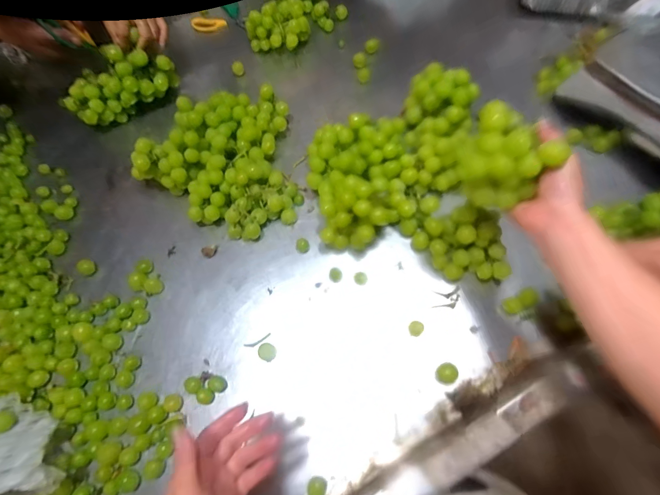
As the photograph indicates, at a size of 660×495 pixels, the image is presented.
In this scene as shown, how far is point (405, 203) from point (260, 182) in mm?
242

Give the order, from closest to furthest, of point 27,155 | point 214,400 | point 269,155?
point 214,400
point 269,155
point 27,155

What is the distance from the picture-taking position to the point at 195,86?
725 mm

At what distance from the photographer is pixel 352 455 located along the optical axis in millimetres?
466

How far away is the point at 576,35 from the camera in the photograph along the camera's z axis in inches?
28.09

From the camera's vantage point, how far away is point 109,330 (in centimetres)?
54.0

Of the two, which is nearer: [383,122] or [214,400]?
[214,400]

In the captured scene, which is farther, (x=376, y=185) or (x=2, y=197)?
(x=2, y=197)

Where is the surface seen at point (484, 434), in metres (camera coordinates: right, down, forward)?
(0.167, 0.201, 0.377)

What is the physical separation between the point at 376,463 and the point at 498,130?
0.420 metres

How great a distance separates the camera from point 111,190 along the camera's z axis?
0.649m

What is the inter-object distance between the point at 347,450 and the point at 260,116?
0.559 metres

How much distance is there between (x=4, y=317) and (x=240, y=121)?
1.613ft

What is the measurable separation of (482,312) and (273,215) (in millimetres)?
360

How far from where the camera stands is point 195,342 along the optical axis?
0.527 meters

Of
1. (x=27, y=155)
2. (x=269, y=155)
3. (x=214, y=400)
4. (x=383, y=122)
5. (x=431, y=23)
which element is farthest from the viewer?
(x=431, y=23)

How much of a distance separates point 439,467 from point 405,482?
0.039 metres

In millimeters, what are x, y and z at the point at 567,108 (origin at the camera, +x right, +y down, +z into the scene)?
(441, -257, 651)

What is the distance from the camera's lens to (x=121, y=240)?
594mm

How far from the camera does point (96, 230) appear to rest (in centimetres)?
61.2

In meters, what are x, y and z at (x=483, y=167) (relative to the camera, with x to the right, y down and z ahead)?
(0.159, -0.084, 0.365)

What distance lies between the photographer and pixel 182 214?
0.615 meters

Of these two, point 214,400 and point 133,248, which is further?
point 133,248
